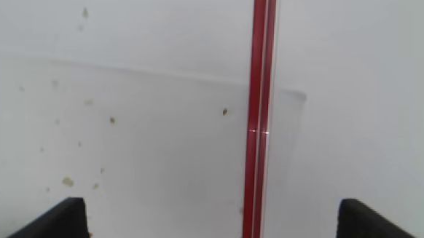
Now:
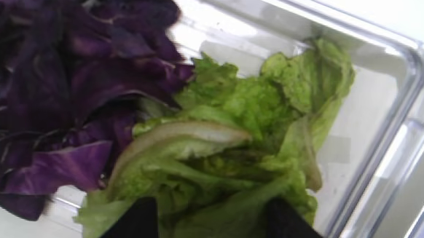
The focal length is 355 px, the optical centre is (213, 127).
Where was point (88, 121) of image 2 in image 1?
out of view
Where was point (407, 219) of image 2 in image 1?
out of view
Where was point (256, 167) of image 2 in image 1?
out of view
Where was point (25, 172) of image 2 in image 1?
out of view
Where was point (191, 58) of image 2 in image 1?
out of view
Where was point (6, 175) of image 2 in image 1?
out of view
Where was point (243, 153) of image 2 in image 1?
out of view
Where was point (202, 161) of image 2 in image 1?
out of view
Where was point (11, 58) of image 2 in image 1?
out of view
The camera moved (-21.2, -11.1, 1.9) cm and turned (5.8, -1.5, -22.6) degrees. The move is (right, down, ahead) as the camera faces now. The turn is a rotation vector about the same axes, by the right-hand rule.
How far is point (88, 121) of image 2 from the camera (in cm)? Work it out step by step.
In image 1: out of view, so can't triangulate
Estimated depth ≈ 14.0 cm
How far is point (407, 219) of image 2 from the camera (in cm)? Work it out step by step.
In image 1: out of view, so can't triangulate
Estimated depth ≈ 14.0 cm
